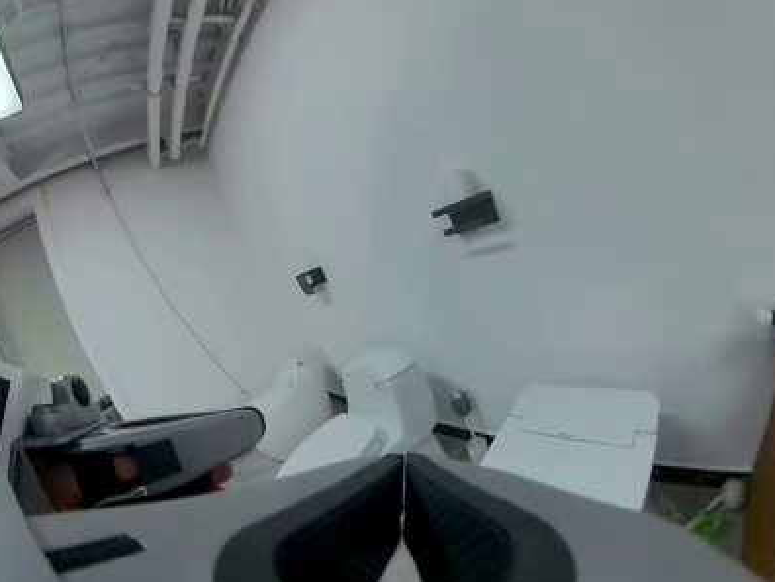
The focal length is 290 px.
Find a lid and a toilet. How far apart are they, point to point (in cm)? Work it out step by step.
Lid: pixel (382, 363), depth ≈ 114.8 cm
Toilet: pixel (390, 416), depth ≈ 114.9 cm
Gap in the image plane ≈ 22.0 cm
Depth gap = 114.9 - 114.8 = 0.1 cm
Distance = sqrt(gap in the image plane^2 + depth gap^2) = sqrt(22.0^2 + 0.1^2) = 22.0 cm
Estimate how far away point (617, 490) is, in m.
0.432
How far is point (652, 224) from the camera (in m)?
0.519
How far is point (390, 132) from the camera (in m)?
0.862
